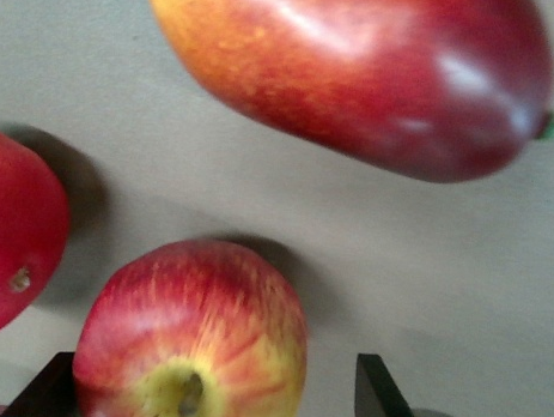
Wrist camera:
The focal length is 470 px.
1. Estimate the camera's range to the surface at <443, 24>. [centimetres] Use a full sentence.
From where the picture was taken, the surface at <443, 24> is about 10.5 cm away.
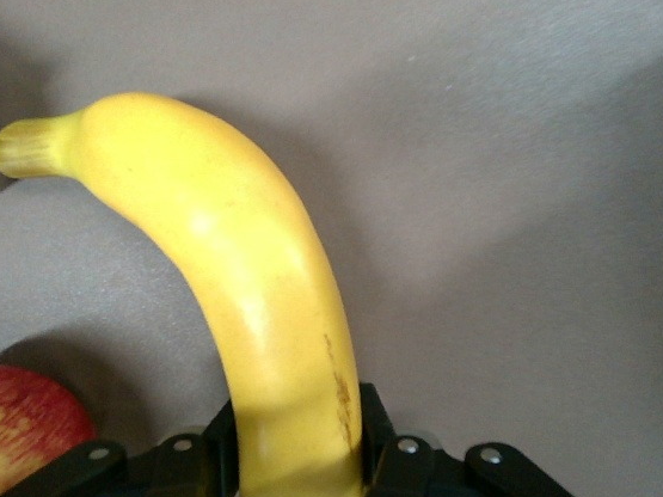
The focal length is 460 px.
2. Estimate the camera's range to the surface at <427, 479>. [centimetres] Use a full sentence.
From where the picture was taken, the surface at <427, 479> is about 10.2 cm away.
